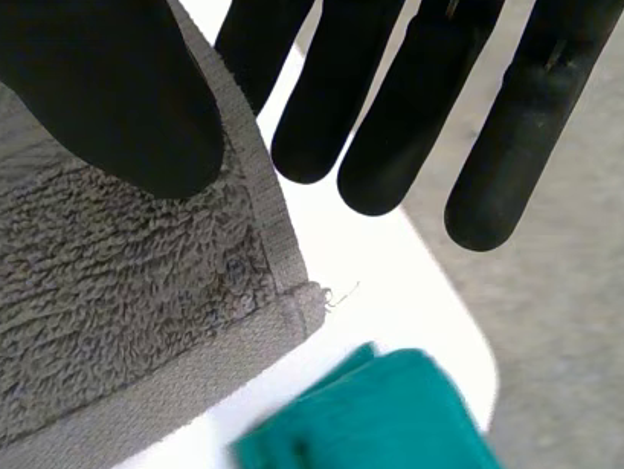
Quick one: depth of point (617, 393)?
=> Approx. 638 mm.
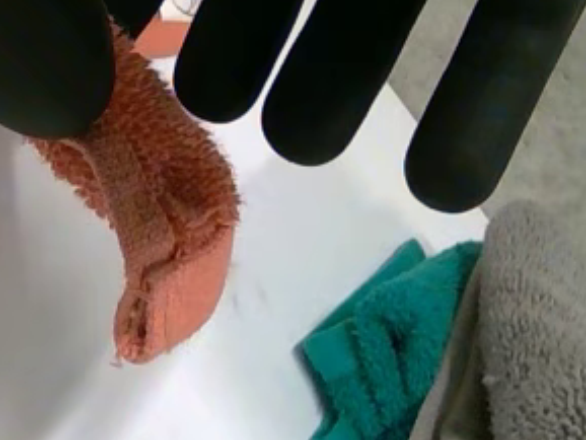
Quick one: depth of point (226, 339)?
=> Approx. 278 mm.
